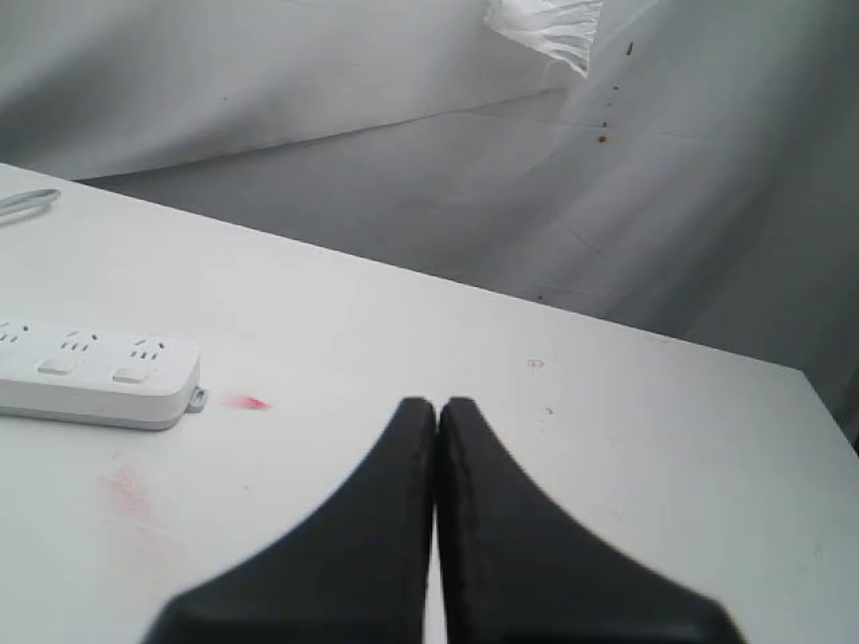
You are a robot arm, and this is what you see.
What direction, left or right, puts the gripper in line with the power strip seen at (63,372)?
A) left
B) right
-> A
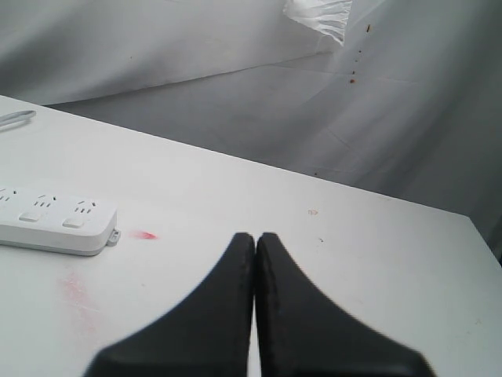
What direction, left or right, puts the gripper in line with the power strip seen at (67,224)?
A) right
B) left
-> B
